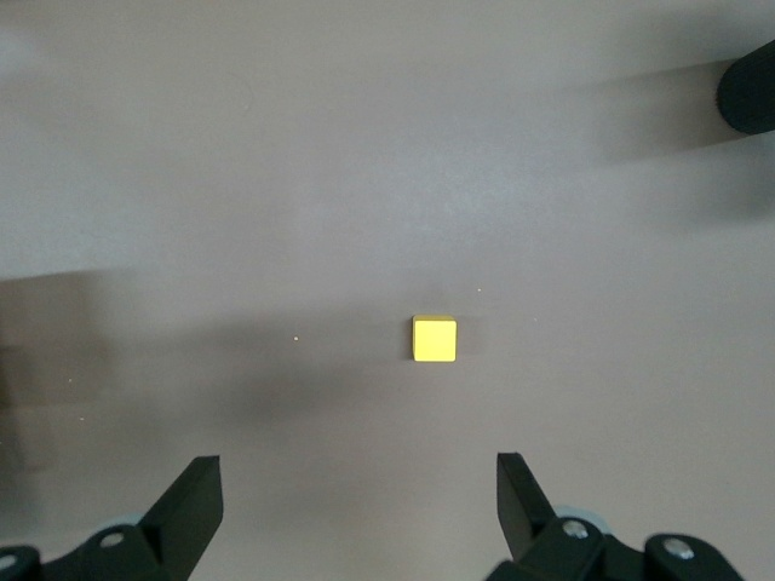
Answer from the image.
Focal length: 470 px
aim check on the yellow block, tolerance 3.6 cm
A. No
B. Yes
A.

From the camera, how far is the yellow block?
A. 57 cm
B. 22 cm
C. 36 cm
A.

